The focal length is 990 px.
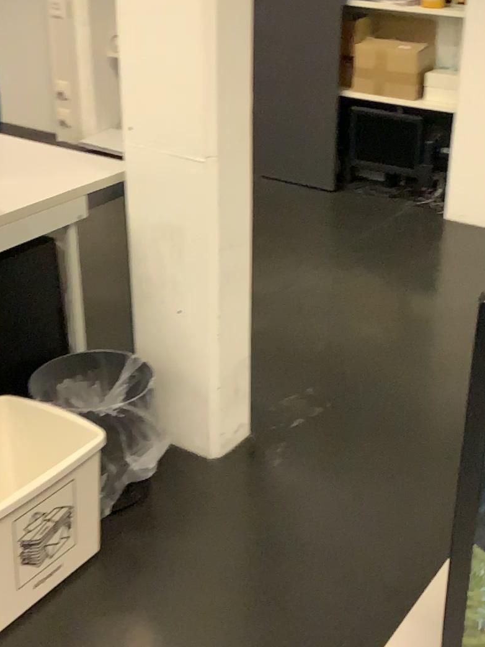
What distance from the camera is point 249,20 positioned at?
4.29m

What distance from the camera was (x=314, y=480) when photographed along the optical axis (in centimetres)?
256

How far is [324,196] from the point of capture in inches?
183

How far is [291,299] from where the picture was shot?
3546mm

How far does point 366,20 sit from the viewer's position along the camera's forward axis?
440 cm

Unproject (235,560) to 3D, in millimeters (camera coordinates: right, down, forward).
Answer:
(-15, 539, 2280)

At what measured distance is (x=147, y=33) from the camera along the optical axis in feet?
7.17

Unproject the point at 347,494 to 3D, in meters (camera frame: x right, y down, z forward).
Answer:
(0.26, 0.43, 2.50)

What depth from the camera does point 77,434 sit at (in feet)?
7.71

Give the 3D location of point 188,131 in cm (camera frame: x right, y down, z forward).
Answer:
(-12, -44, 230)

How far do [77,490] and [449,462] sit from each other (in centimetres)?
101

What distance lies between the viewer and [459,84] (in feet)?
13.5

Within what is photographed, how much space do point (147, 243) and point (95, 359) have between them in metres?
0.33

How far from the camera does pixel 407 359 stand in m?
3.14
